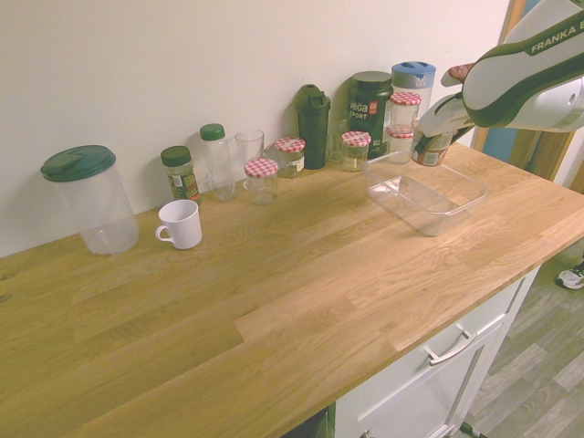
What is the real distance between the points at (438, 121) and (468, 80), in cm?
13.2
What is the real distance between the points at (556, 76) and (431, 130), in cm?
24.6
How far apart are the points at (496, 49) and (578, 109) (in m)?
0.13
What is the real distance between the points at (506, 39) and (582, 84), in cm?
13.3
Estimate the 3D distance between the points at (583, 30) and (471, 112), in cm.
14.1
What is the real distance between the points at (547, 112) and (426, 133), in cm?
20.1
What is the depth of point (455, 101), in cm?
58.8
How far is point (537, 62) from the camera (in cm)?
39.9
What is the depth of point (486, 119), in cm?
46.8
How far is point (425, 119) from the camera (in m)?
0.63
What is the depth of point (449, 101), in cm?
58.3
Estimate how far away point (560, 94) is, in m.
0.45
